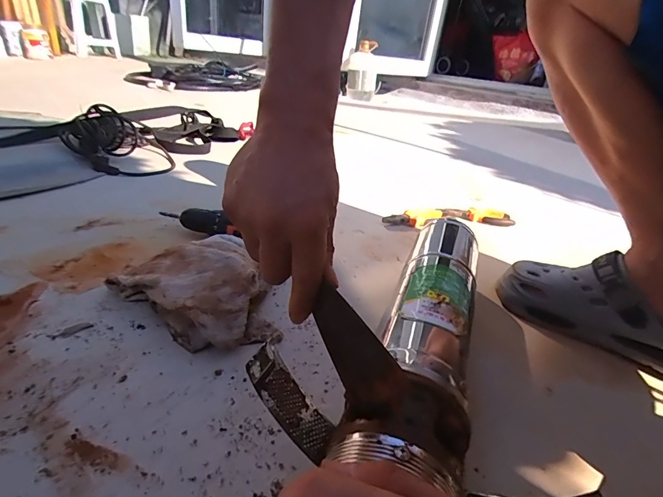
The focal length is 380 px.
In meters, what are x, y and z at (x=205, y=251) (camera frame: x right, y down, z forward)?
(-0.157, 0.003, 0.467)

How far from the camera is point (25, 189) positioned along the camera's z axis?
673 millimetres

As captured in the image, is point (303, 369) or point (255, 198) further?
point (303, 369)

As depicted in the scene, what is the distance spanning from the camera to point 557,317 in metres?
0.488

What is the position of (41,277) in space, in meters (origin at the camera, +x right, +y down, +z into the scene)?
(-0.368, 0.037, 0.475)

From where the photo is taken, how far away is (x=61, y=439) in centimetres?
30.0

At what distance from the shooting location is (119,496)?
0.270m

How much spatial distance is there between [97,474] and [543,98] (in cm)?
240.6

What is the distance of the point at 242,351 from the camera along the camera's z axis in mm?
403

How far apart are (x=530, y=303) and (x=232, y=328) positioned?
0.386 meters

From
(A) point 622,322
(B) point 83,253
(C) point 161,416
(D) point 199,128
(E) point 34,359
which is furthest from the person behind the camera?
(D) point 199,128

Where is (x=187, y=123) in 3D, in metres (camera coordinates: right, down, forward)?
(-0.433, -0.375, 1.131)

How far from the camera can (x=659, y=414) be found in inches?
15.67

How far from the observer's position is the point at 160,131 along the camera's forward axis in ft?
3.439

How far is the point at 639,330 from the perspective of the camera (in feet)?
1.463

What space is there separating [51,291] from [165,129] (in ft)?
2.443

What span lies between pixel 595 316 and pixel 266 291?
40.9cm

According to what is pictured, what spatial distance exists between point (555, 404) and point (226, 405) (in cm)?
33.1

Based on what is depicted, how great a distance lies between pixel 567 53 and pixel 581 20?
1.26 inches

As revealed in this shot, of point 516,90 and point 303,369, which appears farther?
point 516,90

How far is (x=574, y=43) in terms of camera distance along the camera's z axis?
1.338 ft

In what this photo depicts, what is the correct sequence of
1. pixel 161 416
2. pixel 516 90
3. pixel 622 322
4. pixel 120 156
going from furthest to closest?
pixel 516 90, pixel 120 156, pixel 622 322, pixel 161 416

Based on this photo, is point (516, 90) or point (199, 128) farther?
point (516, 90)
